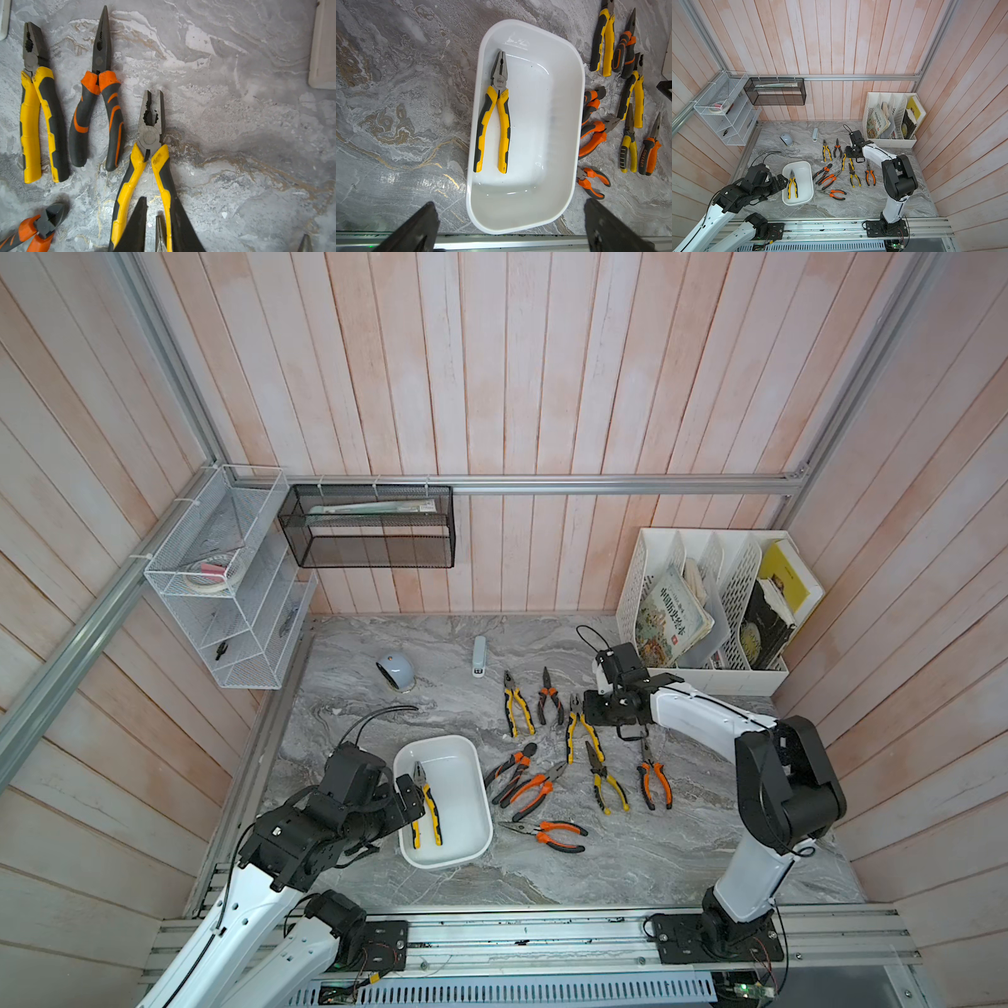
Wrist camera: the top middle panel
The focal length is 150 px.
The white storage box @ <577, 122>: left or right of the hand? Right
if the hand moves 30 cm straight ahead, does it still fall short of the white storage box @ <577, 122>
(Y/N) N
